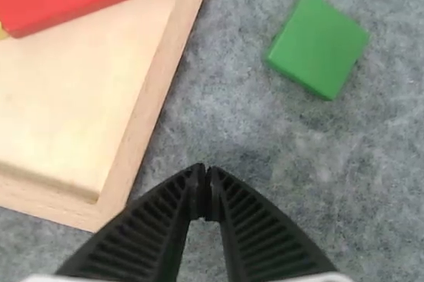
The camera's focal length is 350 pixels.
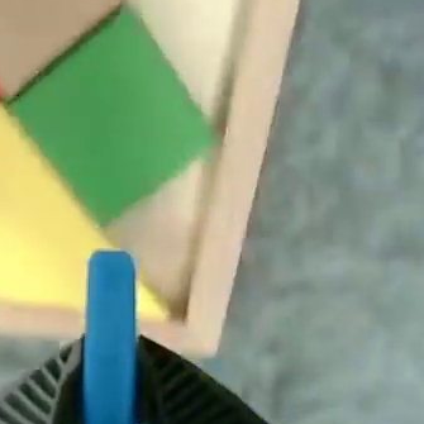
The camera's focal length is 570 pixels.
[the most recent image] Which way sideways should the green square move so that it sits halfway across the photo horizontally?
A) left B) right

B)

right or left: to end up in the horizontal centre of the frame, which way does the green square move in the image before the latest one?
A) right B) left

B)

